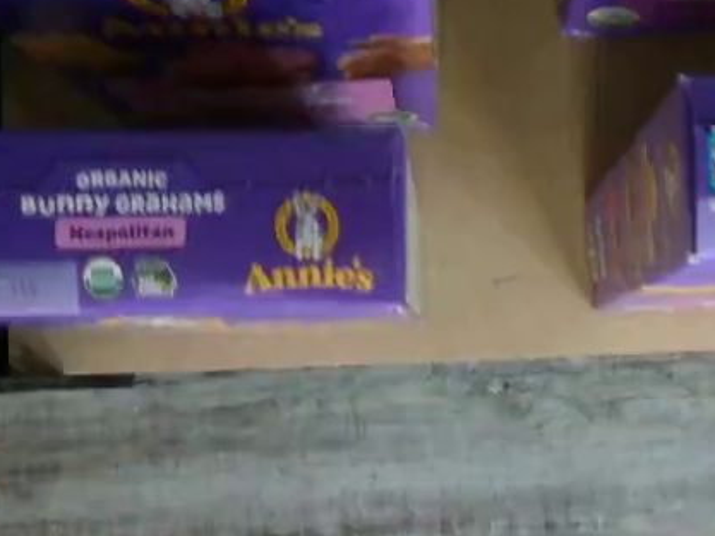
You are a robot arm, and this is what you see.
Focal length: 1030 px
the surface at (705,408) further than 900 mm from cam no
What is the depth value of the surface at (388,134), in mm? 253 mm
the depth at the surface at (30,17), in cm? 31.9 cm
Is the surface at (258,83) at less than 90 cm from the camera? yes
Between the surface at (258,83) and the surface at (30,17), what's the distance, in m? 0.085 m
